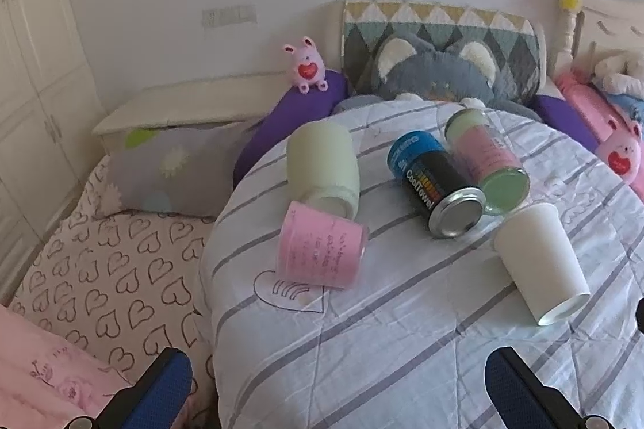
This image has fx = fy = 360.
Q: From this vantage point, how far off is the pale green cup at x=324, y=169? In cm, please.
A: 33.2 cm
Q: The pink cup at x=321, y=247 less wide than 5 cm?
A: No
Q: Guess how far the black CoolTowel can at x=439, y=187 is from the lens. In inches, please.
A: 12.3 in
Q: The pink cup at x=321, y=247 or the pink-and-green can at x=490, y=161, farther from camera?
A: The pink-and-green can
